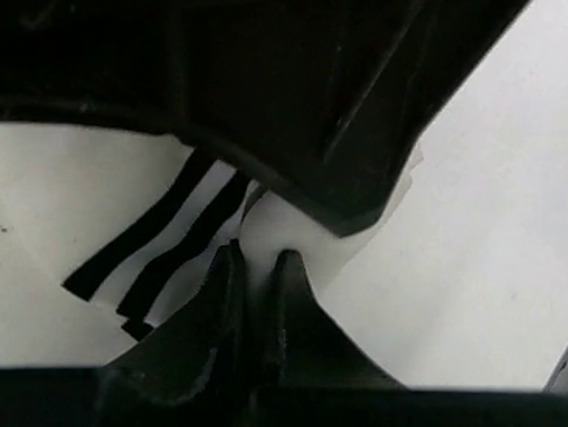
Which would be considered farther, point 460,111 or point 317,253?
point 460,111

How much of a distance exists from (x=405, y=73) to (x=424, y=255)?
91mm

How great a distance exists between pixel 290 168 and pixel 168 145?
0.202 feet

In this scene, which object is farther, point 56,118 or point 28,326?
point 28,326

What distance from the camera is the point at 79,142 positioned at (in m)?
0.149

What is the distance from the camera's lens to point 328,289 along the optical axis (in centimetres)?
17.1

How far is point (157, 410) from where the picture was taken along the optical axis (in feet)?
0.143

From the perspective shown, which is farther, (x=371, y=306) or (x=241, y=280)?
(x=371, y=306)

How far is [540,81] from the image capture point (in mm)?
211

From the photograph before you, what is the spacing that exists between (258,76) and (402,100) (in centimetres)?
3.5

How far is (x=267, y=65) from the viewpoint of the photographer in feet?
0.284

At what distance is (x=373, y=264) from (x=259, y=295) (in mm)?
69

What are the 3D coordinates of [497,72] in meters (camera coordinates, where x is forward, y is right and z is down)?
(0.203, 0.073, -0.048)

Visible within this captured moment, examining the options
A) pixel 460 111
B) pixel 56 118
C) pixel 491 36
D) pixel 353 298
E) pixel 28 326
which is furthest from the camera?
pixel 460 111

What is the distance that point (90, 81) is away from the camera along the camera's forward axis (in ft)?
0.219

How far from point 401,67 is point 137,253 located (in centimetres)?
8.3

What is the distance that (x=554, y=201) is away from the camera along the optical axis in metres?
0.209

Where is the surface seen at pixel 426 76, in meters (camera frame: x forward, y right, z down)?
(0.109, 0.026, -0.025)

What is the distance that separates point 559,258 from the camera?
0.681 ft

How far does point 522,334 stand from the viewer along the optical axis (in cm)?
19.8

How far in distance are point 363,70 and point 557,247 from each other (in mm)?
141

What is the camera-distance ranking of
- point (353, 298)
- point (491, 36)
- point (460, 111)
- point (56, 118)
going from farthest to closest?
1. point (460, 111)
2. point (353, 298)
3. point (491, 36)
4. point (56, 118)

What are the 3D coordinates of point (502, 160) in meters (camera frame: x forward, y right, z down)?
(0.201, 0.073, -0.018)
